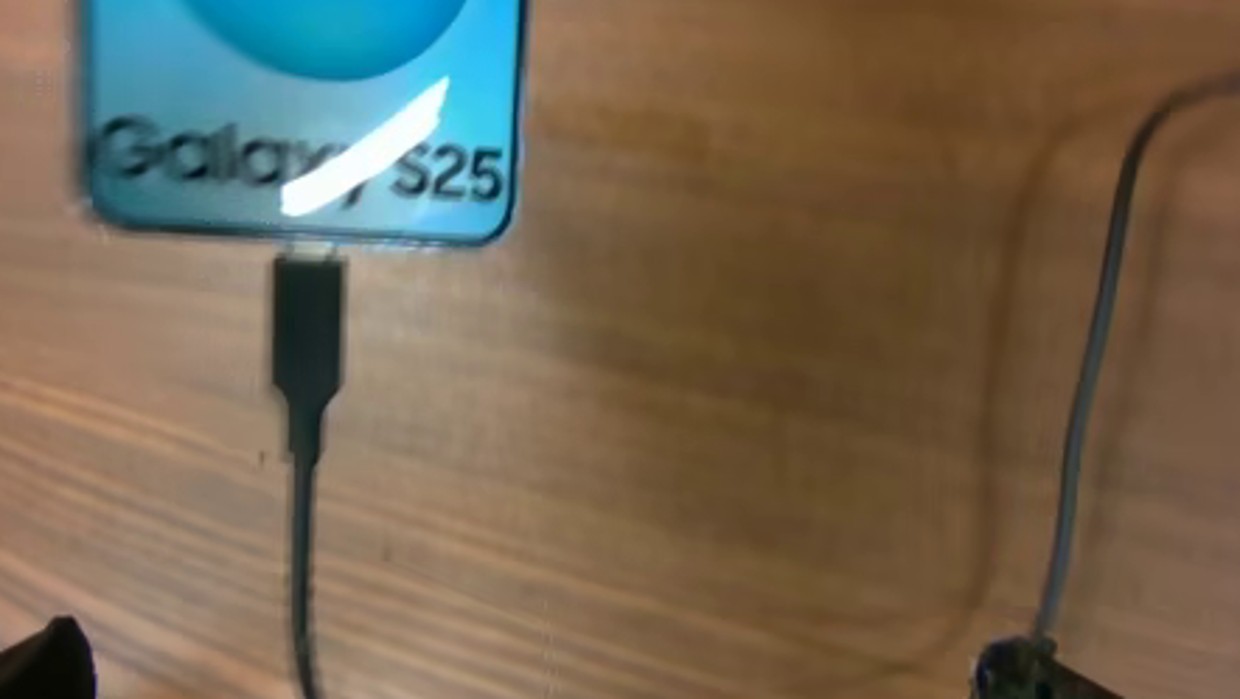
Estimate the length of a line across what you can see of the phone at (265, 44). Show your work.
Actual size ≈ 6.7 cm
Edges: (79, 44), (523, 44)
Size in the image = 523 - 79 = 444 px
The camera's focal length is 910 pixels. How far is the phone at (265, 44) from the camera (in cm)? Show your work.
Distance from the camera = focal length · actual size / size in the image = 910 · 6.7 / 444 = 13.7 cm
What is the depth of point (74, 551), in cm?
37.5
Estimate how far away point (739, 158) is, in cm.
30.2
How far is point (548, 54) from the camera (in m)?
0.327
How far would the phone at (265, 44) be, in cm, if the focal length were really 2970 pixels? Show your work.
Distance from the camera = focal length · actual size / size in the image = 2970 · 6.7 / 444 = 44.8 cm
